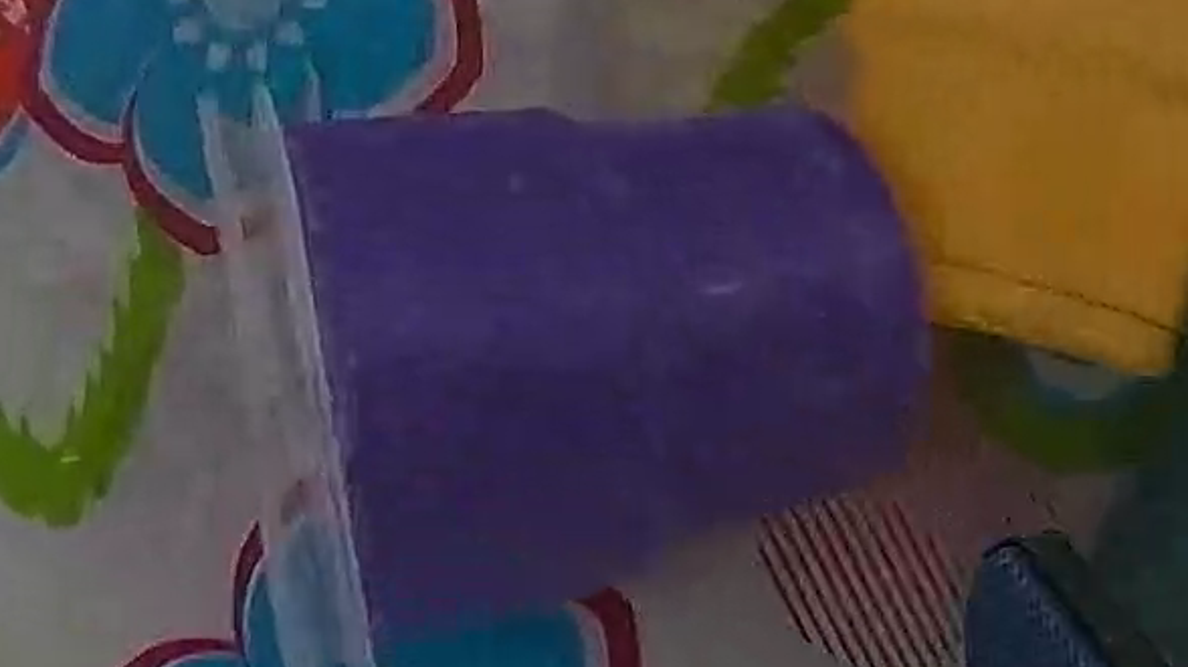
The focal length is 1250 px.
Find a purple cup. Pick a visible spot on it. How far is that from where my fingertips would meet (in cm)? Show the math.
Where the fingertips would meet: at (438, 488), depth ≈ 13.1 cm
Purple cup: at (524, 346), depth ≈ 12.7 cm
Forward = object depth - fingertip depth = 12.7 - 13.1 = -0.4 cm
Right of the fingertips ≈ 0.9 cm
Down from the fingertips ≈ -1.6 cm
Distance = √(forward² + right² + down²) = √((-0.4)² + 0.9² + (-1.6)²) = 1.9 cm
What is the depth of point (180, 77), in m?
0.20
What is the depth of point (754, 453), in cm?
13.7
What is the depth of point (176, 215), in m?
0.20
